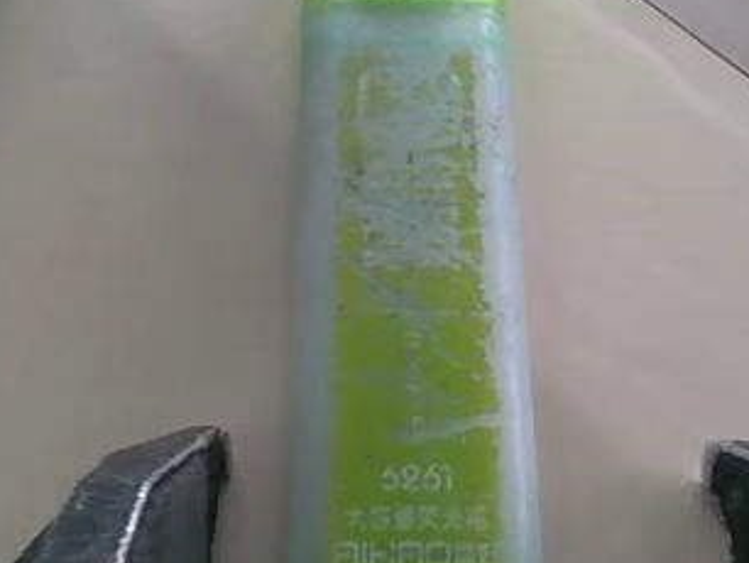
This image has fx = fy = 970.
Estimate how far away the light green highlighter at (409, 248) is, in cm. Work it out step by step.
Actual size ≈ 2.3 cm
Opposite edges: (297, 248), (520, 248)
Size in the image = 520 − 297 = 223 px
Depth = focal length × actual size ÷ size in the image = 970 × 2.3 ÷ 223 = 10.0 cm
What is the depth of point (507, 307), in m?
0.097
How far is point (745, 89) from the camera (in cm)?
13.0
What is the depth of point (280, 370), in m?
0.110
